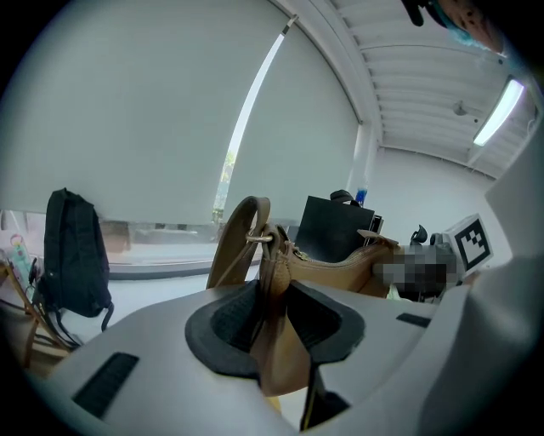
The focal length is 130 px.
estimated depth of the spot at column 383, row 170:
223.6 centimeters.
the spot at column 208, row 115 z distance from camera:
46.6 centimeters.
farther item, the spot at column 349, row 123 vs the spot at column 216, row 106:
The spot at column 349, row 123.
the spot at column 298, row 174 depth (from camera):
98.2 centimeters.
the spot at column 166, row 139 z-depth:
39.2 centimeters.
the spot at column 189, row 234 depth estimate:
93.7 centimeters.
